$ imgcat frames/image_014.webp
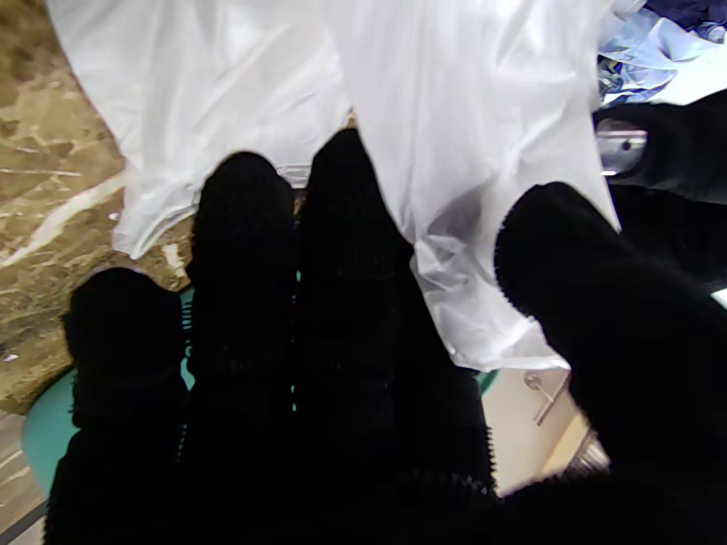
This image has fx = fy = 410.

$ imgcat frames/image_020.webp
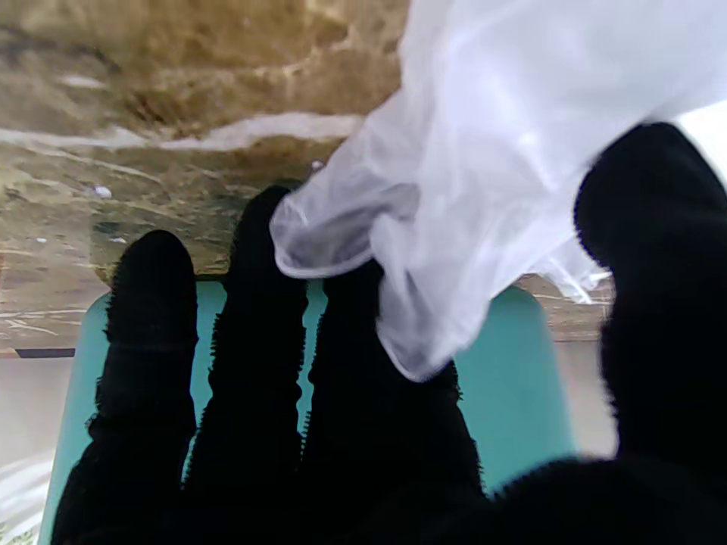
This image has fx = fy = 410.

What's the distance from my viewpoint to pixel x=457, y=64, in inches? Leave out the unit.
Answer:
2.6
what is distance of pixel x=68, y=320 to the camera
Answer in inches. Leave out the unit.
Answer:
10.2
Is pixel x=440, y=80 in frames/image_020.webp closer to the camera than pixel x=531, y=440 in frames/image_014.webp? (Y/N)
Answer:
Y
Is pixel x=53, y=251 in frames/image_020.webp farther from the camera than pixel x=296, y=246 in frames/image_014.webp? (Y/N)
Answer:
Y
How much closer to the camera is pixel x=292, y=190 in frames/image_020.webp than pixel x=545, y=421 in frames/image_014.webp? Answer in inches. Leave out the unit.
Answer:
23.0
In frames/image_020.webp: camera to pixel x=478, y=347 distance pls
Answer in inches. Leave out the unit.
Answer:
7.4
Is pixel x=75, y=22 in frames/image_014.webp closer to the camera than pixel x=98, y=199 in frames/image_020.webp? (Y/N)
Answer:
Y
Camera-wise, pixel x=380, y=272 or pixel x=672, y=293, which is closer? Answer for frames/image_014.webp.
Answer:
pixel x=672, y=293
